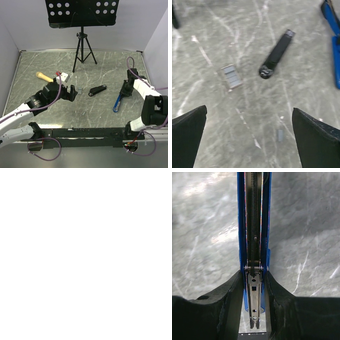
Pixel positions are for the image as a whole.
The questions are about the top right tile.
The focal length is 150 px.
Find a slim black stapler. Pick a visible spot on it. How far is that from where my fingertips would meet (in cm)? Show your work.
Where the fingertips would meet: pixel (249, 110), depth ≈ 14.9 cm
Slim black stapler: pixel (276, 53), depth ≈ 33.5 cm
Forward = object depth - fingertip depth = 33.5 - 14.9 = 18.6 cm
Right of the fingertips ≈ 5.4 cm
Down from the fingertips ≈ -10.6 cm
Distance = √(forward² + right² + down²) = √(18.6² + 5.4² + (-10.6)²) = 22.1 cm
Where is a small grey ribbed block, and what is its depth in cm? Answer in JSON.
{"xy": [230, 76], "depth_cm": 36.6}
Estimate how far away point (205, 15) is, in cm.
40.1
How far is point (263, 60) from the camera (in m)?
0.400
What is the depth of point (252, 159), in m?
0.330
